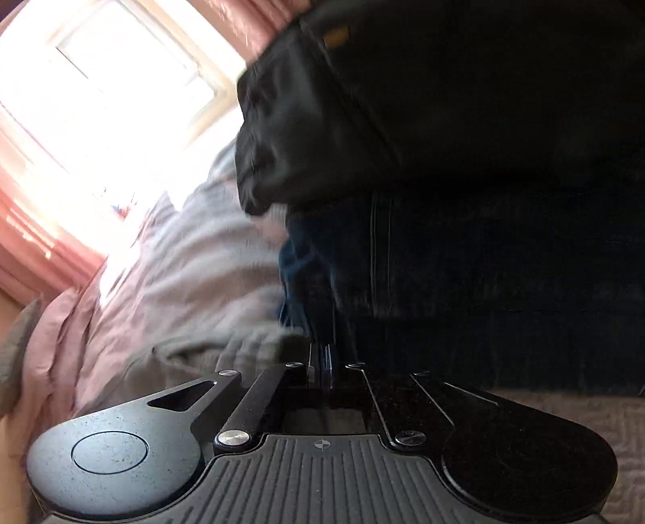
<question>From the camera, how far is pixel (480, 130)?
A: 21 centimetres B: 10 centimetres</question>
<answer>B</answer>
<question>which is deeper pixel (261, 158) or pixel (535, 219)
A: pixel (535, 219) B: pixel (261, 158)</question>
<answer>B</answer>
<question>depth of pixel (211, 309)
A: 20 centimetres B: 34 centimetres</question>
<answer>B</answer>
<question>Let me check the distance from pixel (96, 382) to pixel (484, 283).
A: 273 centimetres B: 73 centimetres C: 141 centimetres D: 38 centimetres</question>
<answer>B</answer>
<question>Pixel (241, 234) is how far from the camera?
A: 58 centimetres B: 24 centimetres C: 16 centimetres D: 38 centimetres</question>
<answer>D</answer>
<question>Is it the case that pixel (96, 382) is closer to the camera than pixel (484, 283)?
A: No B: Yes</question>
<answer>A</answer>
